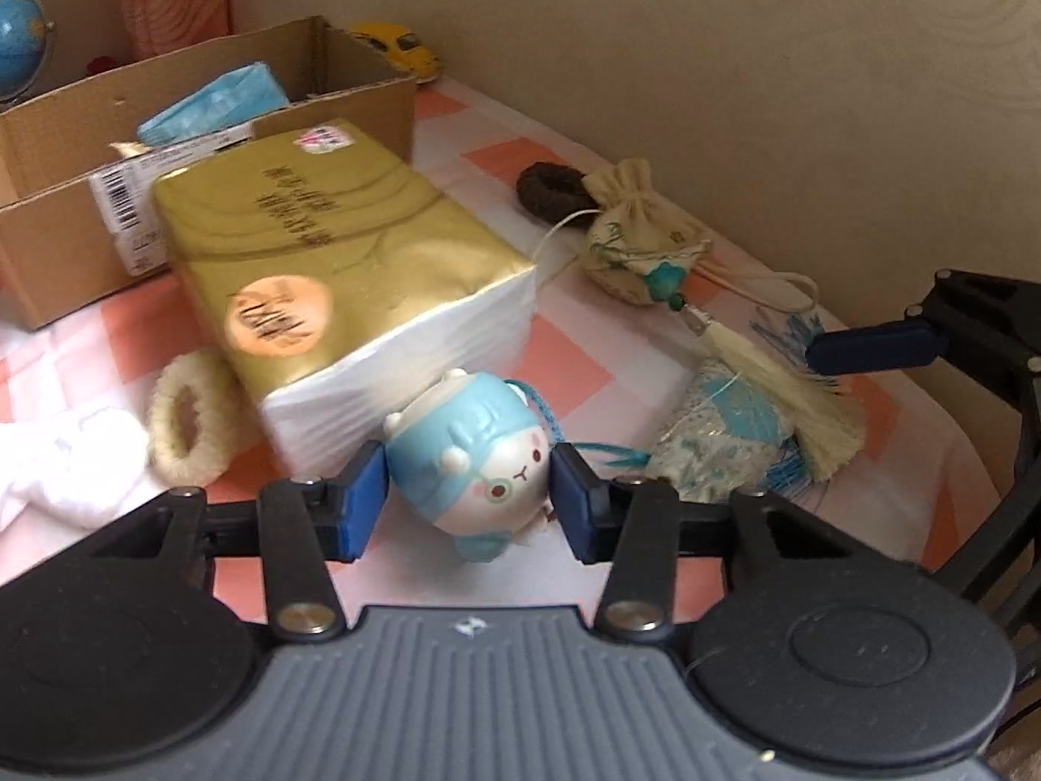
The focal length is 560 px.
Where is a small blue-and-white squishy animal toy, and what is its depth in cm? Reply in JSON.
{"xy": [485, 464], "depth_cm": 14.0}
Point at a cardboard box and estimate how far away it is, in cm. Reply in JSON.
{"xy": [59, 210], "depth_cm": 18.4}
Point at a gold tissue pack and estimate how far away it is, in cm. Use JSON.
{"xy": [343, 262], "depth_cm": 16.5}
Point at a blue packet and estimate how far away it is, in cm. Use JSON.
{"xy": [216, 109], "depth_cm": 26.0}
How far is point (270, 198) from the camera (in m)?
0.187
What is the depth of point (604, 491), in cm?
11.4
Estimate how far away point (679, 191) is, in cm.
32.3
